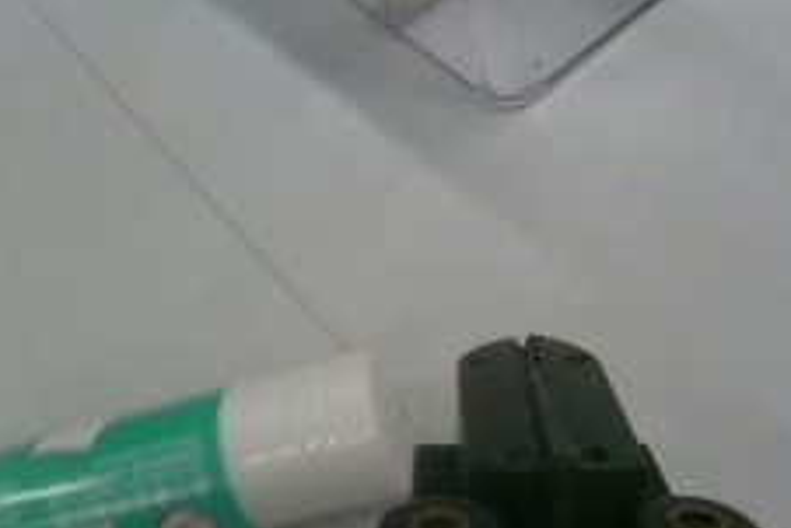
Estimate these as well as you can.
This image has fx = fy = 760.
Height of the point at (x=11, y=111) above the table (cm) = 0.0
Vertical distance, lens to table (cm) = 13.2
